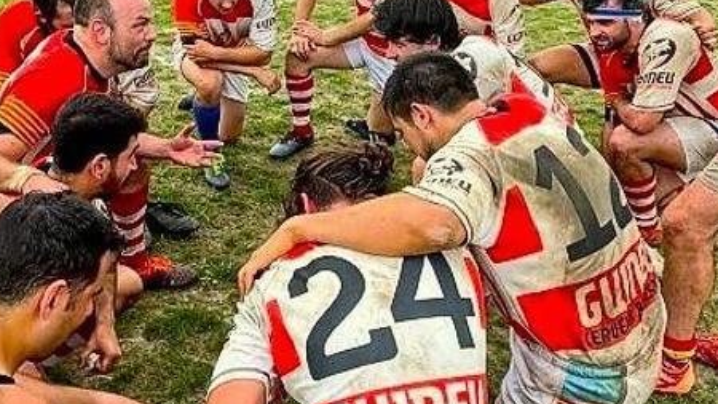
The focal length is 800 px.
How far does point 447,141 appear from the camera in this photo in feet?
9.10

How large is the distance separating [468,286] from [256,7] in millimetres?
4176

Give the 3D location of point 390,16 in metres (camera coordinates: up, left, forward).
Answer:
(0.99, -0.16, 4.20)

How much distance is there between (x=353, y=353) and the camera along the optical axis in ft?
6.99

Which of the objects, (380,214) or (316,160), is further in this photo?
(316,160)

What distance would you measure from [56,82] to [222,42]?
245 centimetres

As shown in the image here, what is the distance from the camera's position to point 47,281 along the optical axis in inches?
78.6

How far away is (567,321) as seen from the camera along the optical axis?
8.58 ft

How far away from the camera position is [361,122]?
6588 millimetres

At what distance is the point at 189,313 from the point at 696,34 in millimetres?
3217

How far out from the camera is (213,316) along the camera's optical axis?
13.9ft

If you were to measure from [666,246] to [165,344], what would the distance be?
7.98ft

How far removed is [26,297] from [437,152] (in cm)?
131

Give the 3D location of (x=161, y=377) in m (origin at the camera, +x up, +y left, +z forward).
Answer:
(-0.82, 0.93, 3.77)

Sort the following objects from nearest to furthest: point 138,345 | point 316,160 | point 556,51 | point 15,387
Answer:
1. point 15,387
2. point 316,160
3. point 138,345
4. point 556,51

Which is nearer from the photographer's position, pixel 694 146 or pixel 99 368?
pixel 99 368

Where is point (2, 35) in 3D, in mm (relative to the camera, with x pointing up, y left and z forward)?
(1075, 2322, 4955)

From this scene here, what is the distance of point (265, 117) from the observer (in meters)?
6.70

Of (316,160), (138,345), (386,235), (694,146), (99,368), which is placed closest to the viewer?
(386,235)

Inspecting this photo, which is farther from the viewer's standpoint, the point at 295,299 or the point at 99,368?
the point at 99,368

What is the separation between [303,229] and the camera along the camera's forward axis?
2414 millimetres

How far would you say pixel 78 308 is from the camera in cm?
212

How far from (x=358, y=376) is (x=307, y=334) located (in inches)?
6.8
